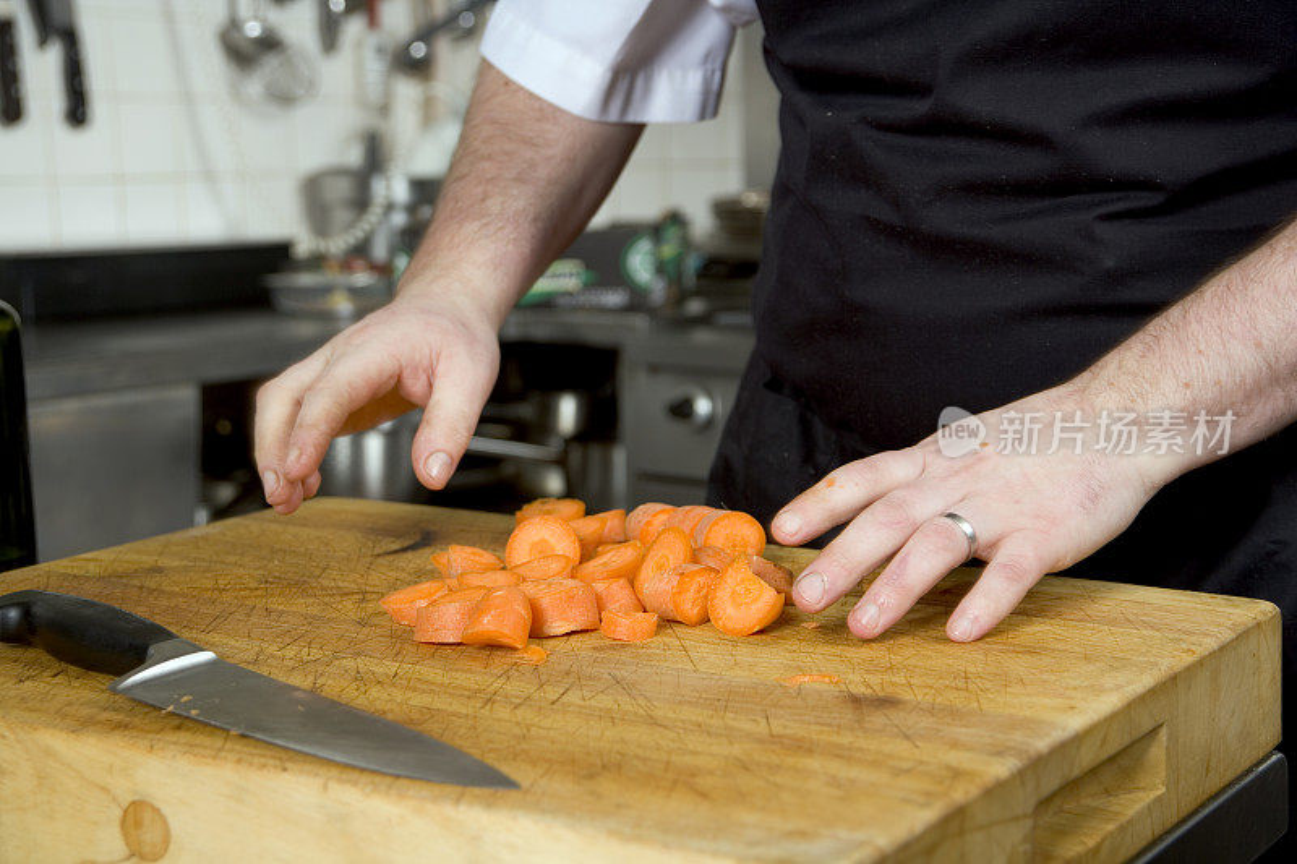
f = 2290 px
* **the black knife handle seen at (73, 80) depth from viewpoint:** 2.48 m.
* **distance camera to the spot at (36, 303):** 2.43 m.
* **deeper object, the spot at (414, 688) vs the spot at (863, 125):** The spot at (863, 125).
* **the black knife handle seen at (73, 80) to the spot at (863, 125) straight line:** 1.34 m.
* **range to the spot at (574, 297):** 2.61 m.
